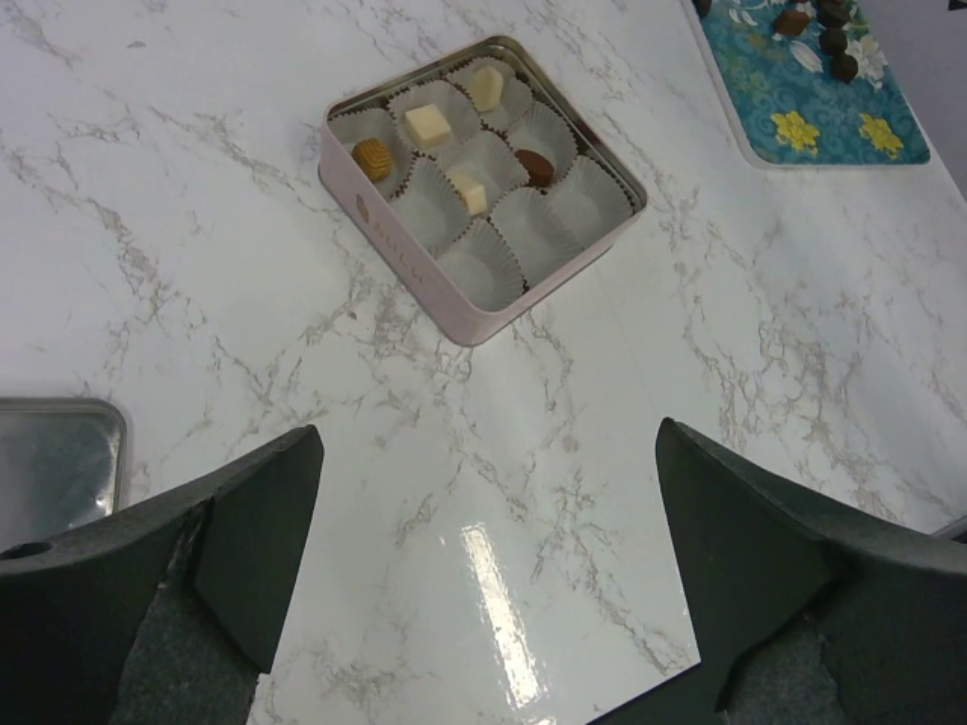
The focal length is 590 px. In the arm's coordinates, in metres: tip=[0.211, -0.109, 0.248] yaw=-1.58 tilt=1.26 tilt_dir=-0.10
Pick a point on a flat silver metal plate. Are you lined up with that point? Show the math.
Flat silver metal plate: at (53, 461)
Going straight down, the gripper lands at: (376, 530)
Offset right in the image ≈ -0.177 m
Offset up in the image ≈ 0.029 m
Image right, in the arm's axes = (cos(yaw), sin(yaw)) = (cos(-1.58), sin(-1.58)) = (-0.009, -1.000)
Image up, in the arm's axes = (-sin(yaw), cos(yaw)) = (1.000, -0.009)
Move = offset right * image right + offset up * image up = -0.177 * (-0.009, -1.000) + 0.029 * (1.000, -0.009) = (0.031, 0.177) m
Goal = tip + move = (0.211, -0.109) + (0.031, 0.177) = (0.242, 0.068) m
Distance to move = sqrt(0.031^2 + 0.177^2) = 0.180 m
Lined up (within 0.02 m)? 0.180 >= 0.02, so no
